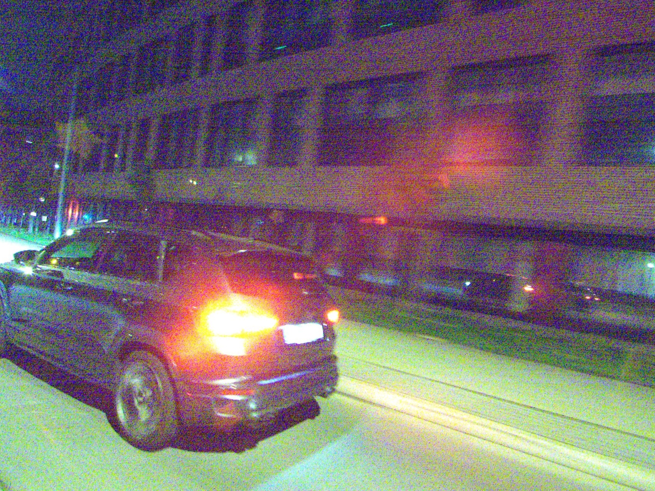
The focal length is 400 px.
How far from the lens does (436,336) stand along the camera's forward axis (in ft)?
27.5

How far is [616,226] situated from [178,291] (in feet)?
34.1

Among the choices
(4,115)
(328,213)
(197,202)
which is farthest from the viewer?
(4,115)

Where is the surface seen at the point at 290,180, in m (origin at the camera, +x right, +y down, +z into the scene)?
(-1.41, -2.36, 15.30)

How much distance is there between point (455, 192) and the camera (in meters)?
11.7

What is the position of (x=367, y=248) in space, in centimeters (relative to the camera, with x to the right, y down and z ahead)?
(166, 11, 1693)

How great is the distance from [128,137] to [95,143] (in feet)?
17.3

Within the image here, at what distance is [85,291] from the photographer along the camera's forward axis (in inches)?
134

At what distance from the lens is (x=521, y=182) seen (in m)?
10.7

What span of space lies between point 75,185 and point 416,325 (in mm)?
29619

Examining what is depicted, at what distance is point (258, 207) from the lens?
18.1 meters

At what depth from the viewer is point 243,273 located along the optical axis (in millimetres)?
2726

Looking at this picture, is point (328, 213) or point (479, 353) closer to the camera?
point (479, 353)

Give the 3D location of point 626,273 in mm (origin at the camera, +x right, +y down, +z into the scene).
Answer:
(9023, 834, 12214)

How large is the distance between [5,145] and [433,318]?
63811 millimetres

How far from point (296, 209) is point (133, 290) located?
13.8 metres

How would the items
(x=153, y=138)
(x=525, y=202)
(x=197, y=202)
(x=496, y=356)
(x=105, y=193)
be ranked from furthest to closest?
(x=105, y=193), (x=153, y=138), (x=197, y=202), (x=525, y=202), (x=496, y=356)

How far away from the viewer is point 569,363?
23.3ft

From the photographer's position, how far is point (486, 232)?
12885mm

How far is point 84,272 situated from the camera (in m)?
3.76

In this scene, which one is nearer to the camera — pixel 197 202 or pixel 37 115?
pixel 197 202

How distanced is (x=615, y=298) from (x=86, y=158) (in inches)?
1286

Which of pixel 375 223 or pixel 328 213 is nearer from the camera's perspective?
pixel 375 223
